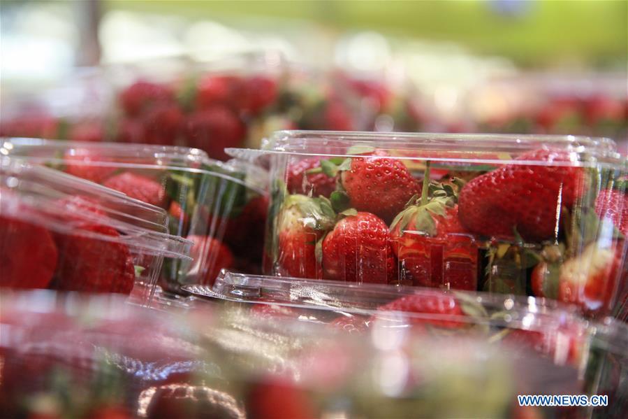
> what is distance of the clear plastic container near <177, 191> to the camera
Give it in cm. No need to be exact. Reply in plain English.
I'd estimate 45cm.
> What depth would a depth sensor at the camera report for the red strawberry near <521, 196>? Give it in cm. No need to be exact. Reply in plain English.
About 38cm.
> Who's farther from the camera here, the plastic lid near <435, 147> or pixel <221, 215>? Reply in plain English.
Probably pixel <221, 215>.
